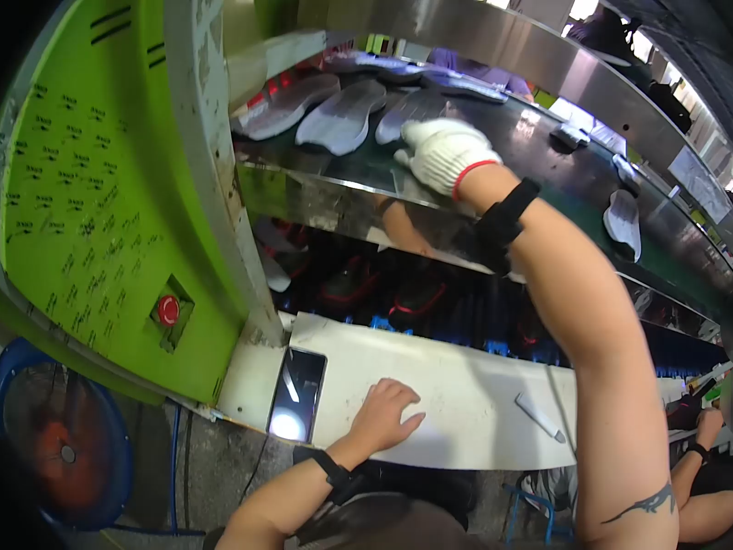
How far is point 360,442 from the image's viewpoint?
376 mm

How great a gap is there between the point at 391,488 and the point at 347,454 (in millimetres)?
291

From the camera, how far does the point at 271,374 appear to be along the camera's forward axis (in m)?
0.47

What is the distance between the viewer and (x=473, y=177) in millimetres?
242

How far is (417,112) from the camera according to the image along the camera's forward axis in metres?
0.46

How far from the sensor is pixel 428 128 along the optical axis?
0.27 m

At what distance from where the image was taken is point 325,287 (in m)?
0.58

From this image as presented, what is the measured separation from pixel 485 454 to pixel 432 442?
11.6cm

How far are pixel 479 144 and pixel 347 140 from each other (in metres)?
0.18

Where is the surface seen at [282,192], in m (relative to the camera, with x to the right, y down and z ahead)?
(-0.141, -0.136, 0.440)

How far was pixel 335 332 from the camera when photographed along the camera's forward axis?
0.54 m

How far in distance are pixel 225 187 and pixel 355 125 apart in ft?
0.86

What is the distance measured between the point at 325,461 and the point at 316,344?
0.22 metres

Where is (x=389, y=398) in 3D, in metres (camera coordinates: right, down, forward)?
(0.033, 0.200, 0.424)

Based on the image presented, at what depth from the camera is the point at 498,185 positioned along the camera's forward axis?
0.23m

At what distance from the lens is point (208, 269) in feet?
1.26

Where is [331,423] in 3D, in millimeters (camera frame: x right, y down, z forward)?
(-66, 256, 440)
